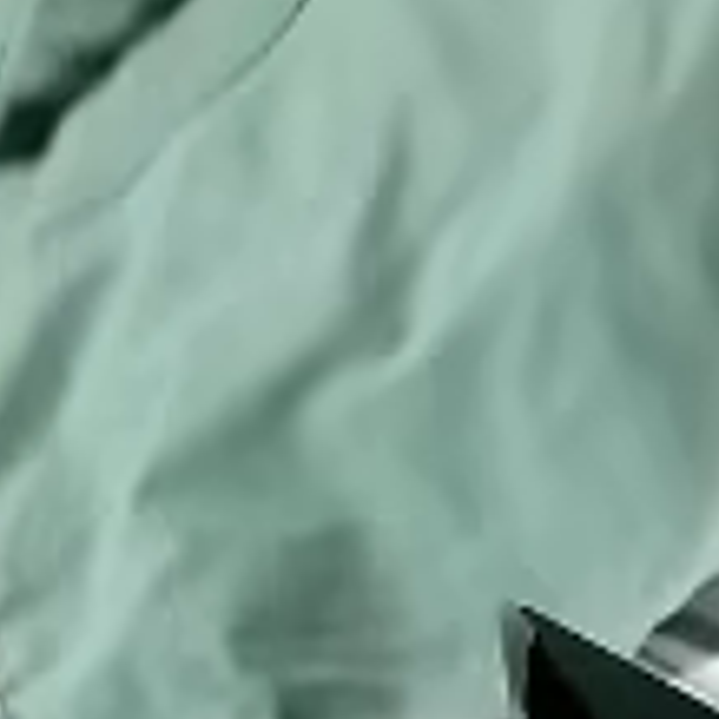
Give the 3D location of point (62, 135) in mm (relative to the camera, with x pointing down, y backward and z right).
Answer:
(-39, -270, -51)

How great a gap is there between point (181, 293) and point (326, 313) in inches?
1.49

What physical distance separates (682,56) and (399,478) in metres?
0.116

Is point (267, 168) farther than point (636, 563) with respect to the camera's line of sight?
No

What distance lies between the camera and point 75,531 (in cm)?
30.2

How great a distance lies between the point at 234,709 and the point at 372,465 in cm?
6.2

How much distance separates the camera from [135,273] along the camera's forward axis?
0.293 m

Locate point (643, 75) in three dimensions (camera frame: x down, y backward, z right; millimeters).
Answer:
(-64, -366, 63)

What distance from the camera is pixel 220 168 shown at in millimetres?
297

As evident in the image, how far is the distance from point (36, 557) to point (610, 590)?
174 millimetres

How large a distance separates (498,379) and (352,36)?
10.1 centimetres

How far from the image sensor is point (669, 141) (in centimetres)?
38.2

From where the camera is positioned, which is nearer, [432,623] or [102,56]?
[102,56]

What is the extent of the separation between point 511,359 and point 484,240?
0.116 feet

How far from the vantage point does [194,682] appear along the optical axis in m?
0.336

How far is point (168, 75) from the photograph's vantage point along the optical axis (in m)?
0.279

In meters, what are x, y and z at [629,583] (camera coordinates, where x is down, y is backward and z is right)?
(0.058, -0.417, 0.070)

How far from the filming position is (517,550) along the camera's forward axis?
1.297ft

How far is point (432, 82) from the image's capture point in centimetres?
32.2

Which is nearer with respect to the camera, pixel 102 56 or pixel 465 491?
pixel 102 56

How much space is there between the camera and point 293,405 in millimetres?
334
